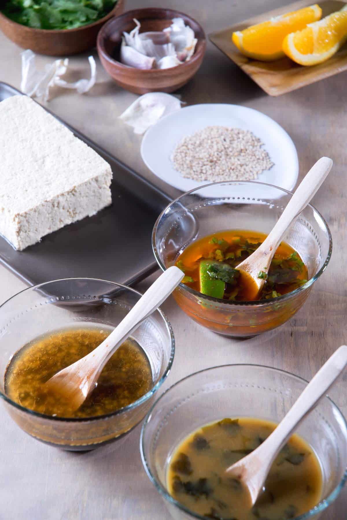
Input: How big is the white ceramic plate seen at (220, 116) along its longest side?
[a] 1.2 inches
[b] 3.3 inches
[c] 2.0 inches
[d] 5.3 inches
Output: [d] 5.3 inches
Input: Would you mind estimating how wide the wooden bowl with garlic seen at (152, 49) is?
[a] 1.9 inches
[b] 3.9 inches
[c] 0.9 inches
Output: [b] 3.9 inches
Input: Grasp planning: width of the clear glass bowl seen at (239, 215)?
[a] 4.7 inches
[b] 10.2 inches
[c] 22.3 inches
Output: [a] 4.7 inches
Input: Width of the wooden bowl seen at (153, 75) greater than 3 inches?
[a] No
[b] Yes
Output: [b] Yes
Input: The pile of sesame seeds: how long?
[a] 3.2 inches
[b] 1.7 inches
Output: [a] 3.2 inches
